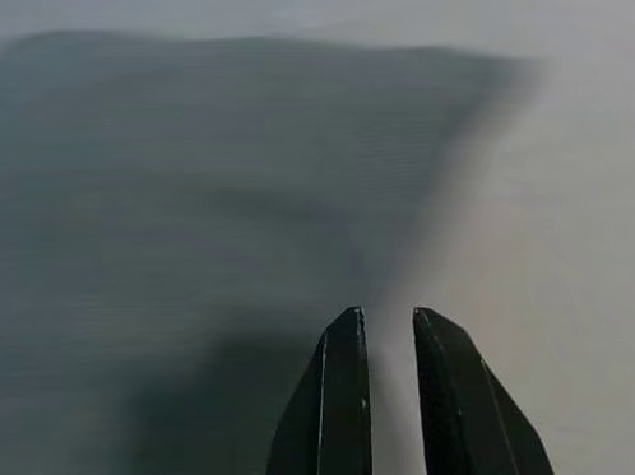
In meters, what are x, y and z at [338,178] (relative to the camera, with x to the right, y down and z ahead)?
(0.007, -0.018, 0.162)

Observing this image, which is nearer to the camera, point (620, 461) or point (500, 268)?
point (620, 461)

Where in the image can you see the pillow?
(168, 236)

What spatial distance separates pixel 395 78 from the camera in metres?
0.19

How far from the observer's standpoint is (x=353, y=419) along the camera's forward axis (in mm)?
72

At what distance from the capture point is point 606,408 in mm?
122

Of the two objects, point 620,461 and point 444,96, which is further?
point 444,96

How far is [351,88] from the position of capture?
189mm

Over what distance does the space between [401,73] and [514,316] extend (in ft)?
0.33

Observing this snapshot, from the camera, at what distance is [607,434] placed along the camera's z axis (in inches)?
4.63

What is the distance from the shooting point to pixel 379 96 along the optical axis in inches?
7.34

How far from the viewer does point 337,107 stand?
18.3 centimetres

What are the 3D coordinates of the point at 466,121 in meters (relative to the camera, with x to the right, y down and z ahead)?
(0.053, -0.041, 0.180)

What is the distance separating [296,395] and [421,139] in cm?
11.7

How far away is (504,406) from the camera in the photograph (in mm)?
75

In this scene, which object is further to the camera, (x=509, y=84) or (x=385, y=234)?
(x=509, y=84)

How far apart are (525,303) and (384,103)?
0.281ft
